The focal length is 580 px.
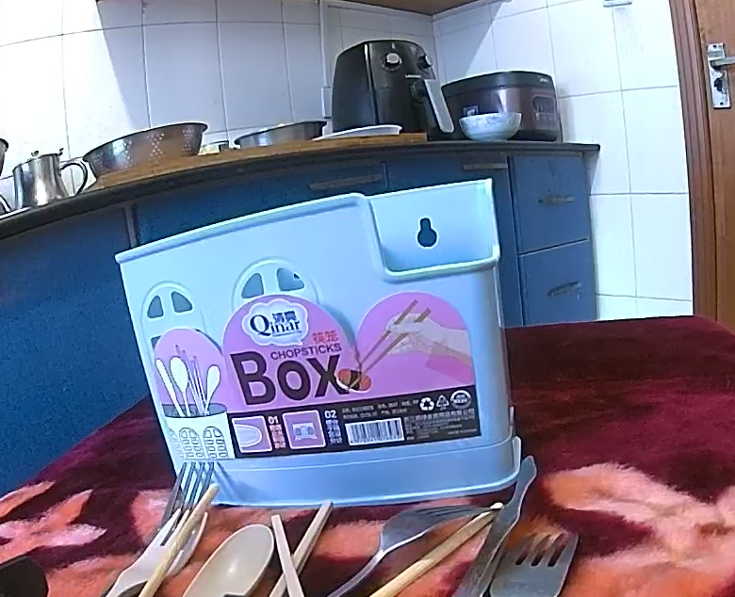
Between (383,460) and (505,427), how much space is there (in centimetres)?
6.0

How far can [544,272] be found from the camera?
1.410 meters

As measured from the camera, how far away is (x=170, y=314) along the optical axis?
0.283 metres

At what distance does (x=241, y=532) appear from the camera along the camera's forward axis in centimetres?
21.9

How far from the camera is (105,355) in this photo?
2.334ft

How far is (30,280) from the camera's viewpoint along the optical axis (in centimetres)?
64.2

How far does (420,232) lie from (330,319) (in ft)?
0.265

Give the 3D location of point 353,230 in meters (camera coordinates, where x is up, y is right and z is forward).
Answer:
(0.029, -0.006, 0.248)

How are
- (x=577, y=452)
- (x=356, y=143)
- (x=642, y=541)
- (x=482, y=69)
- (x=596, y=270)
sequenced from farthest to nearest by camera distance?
(x=482, y=69)
(x=596, y=270)
(x=356, y=143)
(x=577, y=452)
(x=642, y=541)

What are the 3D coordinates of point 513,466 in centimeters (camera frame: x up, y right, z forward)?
(-8.1, 7.0, 26.5)

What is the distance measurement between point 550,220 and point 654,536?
1.319m

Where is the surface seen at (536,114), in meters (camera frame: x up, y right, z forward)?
(0.504, 0.416, 1.443)

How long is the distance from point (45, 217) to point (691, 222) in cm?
144.0

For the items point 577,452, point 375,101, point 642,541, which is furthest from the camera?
point 375,101

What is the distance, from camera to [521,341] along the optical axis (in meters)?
0.490

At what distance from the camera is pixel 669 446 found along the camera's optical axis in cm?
25.6

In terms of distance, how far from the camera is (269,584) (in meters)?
0.194

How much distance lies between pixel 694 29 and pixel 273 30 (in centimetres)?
108.9

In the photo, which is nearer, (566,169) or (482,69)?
(566,169)

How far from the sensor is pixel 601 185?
1.551 metres

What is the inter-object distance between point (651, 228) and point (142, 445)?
1449mm

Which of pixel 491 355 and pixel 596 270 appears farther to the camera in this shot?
pixel 596 270
